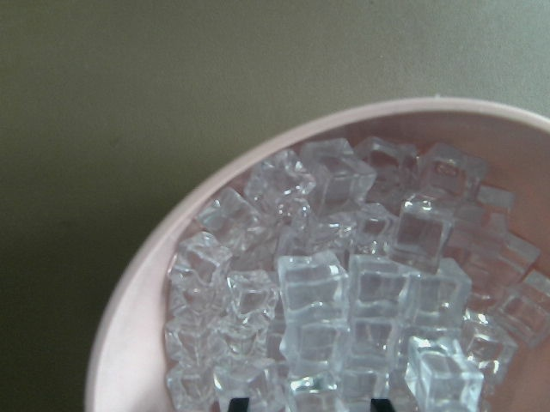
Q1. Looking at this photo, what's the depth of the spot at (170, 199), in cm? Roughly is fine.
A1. 20 centimetres

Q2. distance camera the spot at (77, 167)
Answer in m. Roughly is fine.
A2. 0.19 metres

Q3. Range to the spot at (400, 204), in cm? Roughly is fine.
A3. 16 centimetres

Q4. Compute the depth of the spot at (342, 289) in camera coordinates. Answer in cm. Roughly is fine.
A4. 16 centimetres

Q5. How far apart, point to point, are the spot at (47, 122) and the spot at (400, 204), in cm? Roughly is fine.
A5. 16 centimetres

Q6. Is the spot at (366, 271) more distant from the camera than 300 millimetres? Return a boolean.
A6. False

